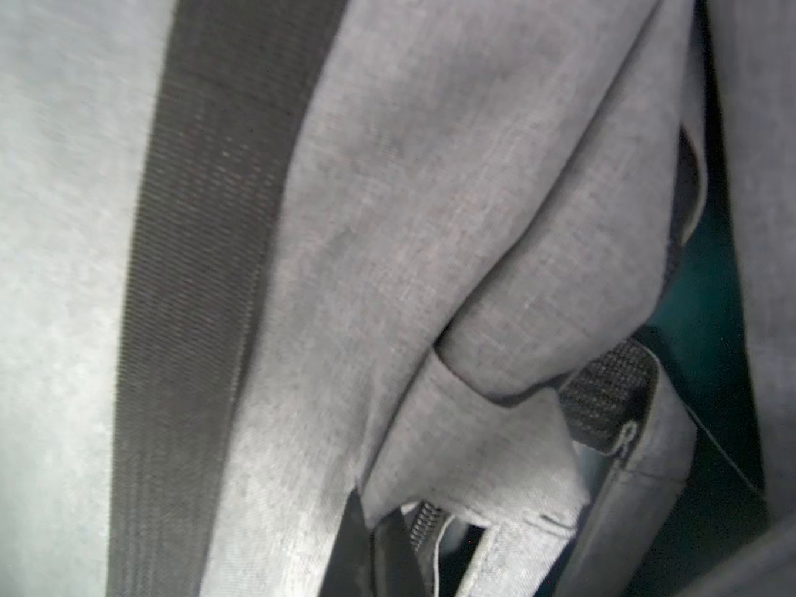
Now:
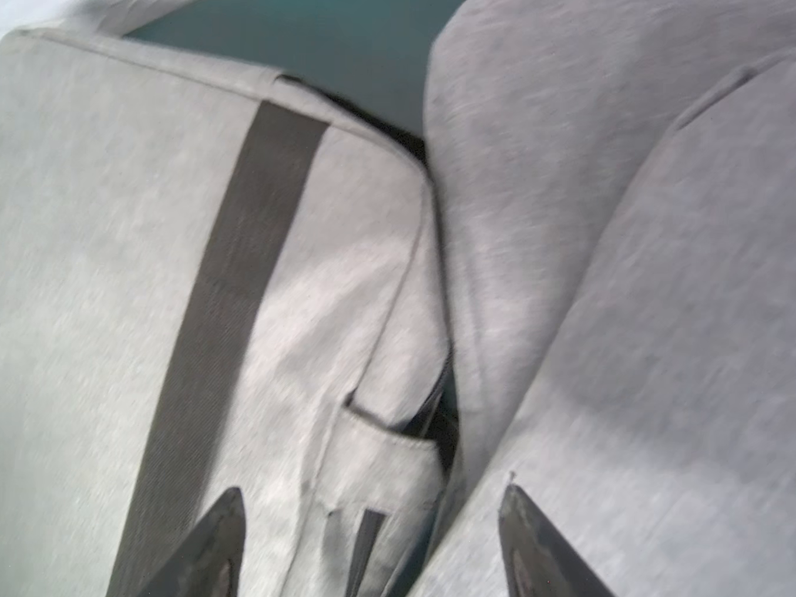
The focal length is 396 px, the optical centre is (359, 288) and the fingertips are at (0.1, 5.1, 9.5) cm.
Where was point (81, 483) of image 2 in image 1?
[50, 435]
